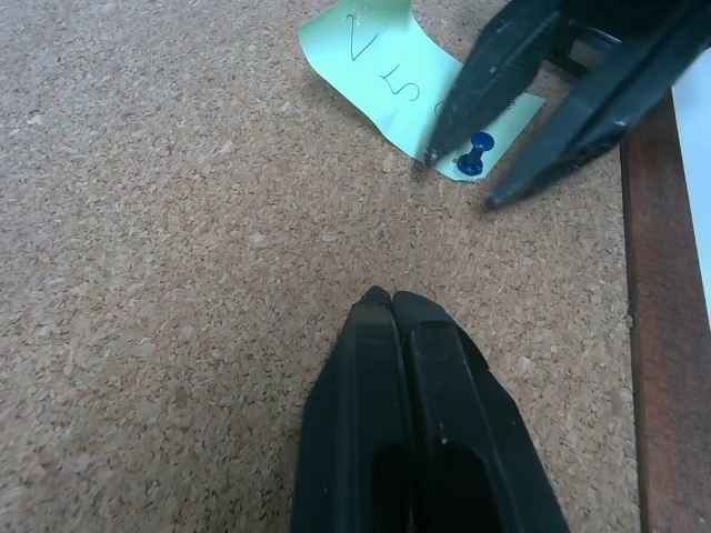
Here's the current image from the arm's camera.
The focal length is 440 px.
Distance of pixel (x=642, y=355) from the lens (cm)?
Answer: I'd estimate 10.2cm.
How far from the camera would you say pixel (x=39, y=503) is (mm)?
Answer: 82mm from the camera.
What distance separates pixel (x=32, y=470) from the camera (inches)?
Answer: Estimated at 3.3in.
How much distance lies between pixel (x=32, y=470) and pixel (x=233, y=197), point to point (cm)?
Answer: roughly 7.6cm
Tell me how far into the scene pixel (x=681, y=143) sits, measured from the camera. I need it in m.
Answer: I'd estimate 0.142m.
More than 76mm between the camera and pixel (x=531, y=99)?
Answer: yes
